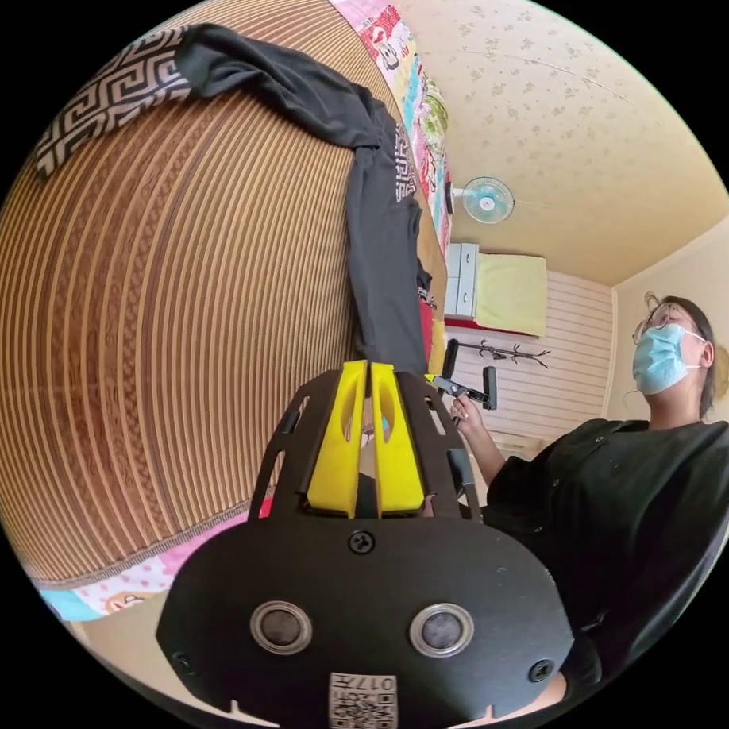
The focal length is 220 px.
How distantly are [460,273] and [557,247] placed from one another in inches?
49.94

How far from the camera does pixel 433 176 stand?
0.861m

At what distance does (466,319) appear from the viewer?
2479mm

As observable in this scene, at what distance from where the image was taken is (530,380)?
2.466m

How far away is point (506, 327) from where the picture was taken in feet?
7.674

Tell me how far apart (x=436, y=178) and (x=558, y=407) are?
10.298 feet

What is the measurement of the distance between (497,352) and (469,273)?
1.045m

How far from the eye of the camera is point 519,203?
138.9 cm

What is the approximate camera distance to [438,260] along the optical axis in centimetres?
116.3

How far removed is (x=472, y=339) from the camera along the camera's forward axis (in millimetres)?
2664

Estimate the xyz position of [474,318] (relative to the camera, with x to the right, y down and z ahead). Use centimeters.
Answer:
(128.9, -55.3, 240.2)

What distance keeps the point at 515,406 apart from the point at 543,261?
196.2cm

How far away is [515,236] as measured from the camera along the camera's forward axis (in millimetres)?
1900

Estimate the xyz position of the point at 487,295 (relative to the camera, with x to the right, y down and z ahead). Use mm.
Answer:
(1493, -854, 2389)

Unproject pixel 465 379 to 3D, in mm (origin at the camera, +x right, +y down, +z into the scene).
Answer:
(1329, 200, 2745)

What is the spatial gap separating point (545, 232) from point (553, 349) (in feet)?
5.079

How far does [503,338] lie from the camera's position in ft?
8.321
